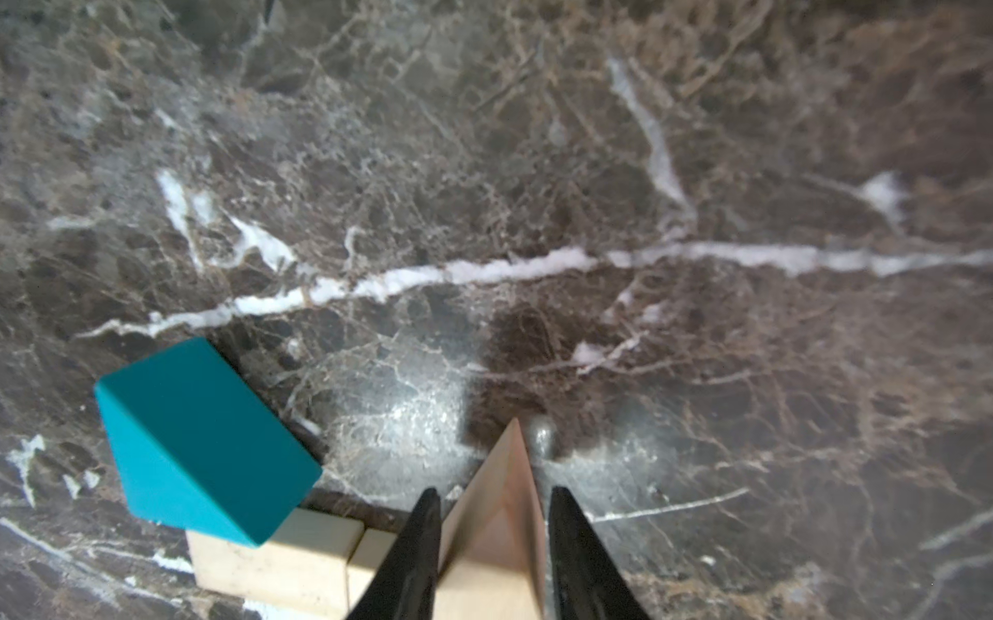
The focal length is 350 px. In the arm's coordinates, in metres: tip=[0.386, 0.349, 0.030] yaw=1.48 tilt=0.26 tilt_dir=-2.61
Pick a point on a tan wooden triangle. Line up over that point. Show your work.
Tan wooden triangle: pixel (497, 554)
Spot straight below the gripper: (495, 509)
Offset right in the image ≈ 0.003 m
Offset up in the image ≈ 0.001 m
Image right, in the arm's axes = (cos(yaw), sin(yaw)) = (cos(1.48), sin(1.48)) = (0.091, 0.996)
Image up, in the arm's axes = (-sin(yaw), cos(yaw)) = (-0.996, 0.091)
Move = offset right × image right + offset up × image up = 0.003 × (0.091, 0.996) + 0.001 × (-0.996, 0.091) = (-0.001, 0.003) m
Target = tip + move = (0.386, 0.349) + (-0.001, 0.003) = (0.385, 0.352) m
Distance to move = √((-0.001)² + 0.003²) = 0.003 m
Lined up before the move (within 0.02 m)? 0.003 < 0.02, so yes
